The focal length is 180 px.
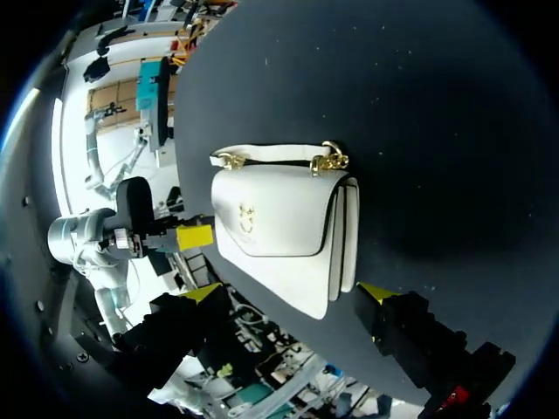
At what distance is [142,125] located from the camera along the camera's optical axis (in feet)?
4.529

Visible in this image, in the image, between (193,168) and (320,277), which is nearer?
(320,277)

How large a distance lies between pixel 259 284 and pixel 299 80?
350mm

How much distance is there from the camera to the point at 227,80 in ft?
0.791

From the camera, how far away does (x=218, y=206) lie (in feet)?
0.776

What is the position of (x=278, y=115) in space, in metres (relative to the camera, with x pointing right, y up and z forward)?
(-0.013, 0.118, 0.192)

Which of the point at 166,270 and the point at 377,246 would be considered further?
the point at 166,270

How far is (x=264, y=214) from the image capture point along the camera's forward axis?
0.168 metres

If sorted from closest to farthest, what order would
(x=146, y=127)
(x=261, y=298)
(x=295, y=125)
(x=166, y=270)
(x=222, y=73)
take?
(x=295, y=125), (x=222, y=73), (x=261, y=298), (x=146, y=127), (x=166, y=270)

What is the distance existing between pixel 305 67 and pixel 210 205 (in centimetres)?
37.5

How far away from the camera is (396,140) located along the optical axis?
116 millimetres

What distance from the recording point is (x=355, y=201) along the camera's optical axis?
5.73 inches

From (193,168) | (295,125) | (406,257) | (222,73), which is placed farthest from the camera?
(193,168)

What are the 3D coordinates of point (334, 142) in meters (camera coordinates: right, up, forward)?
(0.040, 0.067, 0.155)

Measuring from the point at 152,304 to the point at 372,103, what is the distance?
194 mm

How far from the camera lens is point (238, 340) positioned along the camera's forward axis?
1102mm

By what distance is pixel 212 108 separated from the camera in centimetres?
29.8

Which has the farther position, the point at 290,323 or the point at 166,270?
the point at 166,270

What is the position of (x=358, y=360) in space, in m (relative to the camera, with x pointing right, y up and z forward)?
(0.108, -0.224, 0.211)

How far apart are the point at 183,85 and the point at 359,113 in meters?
0.590

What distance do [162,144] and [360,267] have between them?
135.0cm

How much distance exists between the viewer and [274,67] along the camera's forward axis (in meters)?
0.170

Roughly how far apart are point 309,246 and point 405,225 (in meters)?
0.082
